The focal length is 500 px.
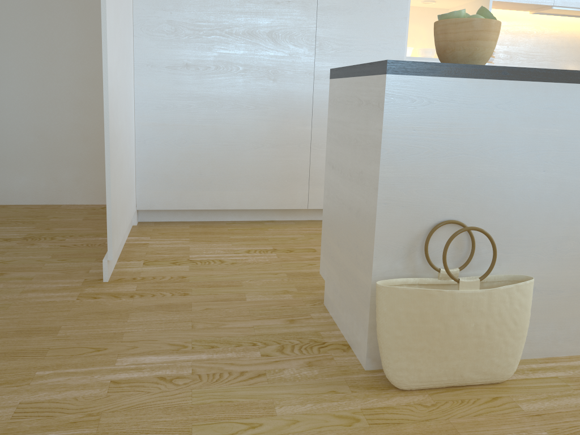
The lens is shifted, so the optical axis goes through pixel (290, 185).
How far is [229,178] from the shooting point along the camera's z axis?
3199mm

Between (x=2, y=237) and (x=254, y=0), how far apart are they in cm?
199

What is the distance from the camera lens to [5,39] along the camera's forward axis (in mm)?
3354

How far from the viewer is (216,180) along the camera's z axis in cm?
319

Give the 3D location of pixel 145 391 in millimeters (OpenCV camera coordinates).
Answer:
(-408, 583, 1420)

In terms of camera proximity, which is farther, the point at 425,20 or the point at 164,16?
the point at 425,20

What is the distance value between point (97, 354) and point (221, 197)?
1.68 m

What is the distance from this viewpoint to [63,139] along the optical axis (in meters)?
3.54

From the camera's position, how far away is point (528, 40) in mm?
4052

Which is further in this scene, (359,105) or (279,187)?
(279,187)

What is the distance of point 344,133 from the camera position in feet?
5.91

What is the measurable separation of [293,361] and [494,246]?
718 millimetres

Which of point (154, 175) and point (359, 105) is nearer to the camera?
point (359, 105)

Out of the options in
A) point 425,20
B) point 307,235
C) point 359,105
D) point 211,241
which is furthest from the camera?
point 425,20

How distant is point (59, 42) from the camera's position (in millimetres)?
3419

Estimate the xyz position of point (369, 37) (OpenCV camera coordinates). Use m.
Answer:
(0.51, -0.95, 3.20)

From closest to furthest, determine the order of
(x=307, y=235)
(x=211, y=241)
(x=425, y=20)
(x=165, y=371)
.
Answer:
(x=165, y=371) < (x=211, y=241) < (x=307, y=235) < (x=425, y=20)

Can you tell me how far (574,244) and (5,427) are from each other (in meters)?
1.73

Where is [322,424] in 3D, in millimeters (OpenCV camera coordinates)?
(83, 623, 1308)

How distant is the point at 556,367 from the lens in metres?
1.64

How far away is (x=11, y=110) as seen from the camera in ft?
11.3

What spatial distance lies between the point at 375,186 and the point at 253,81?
1.81m

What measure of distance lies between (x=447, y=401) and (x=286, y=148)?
80.7 inches
